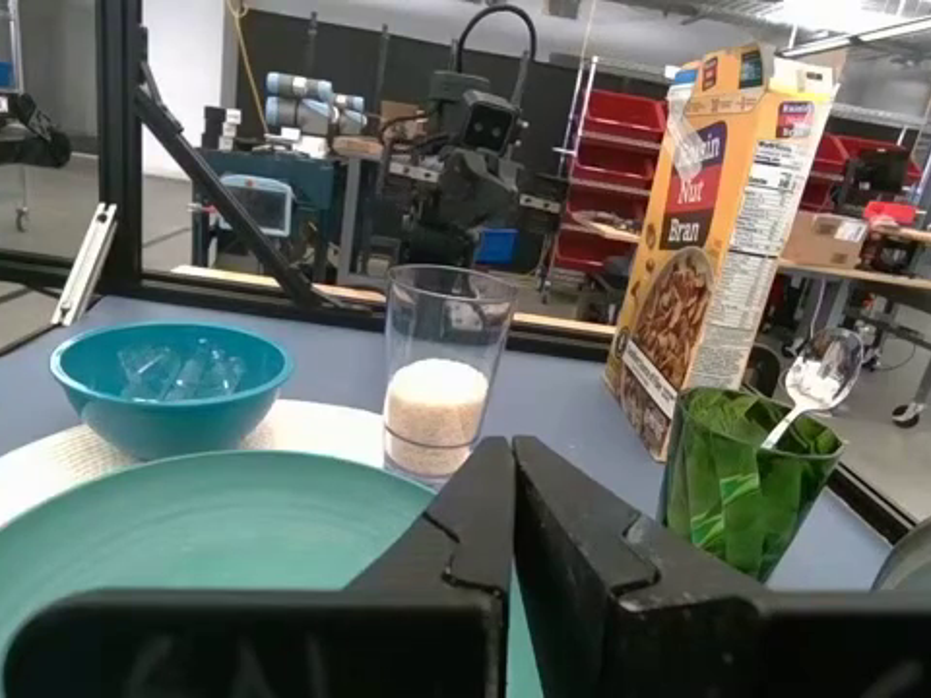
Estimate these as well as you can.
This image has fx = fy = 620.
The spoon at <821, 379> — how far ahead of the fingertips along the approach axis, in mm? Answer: ~239 mm
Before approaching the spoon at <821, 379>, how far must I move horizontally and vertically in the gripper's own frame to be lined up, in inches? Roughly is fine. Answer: Right by 8 in; down by 3 in
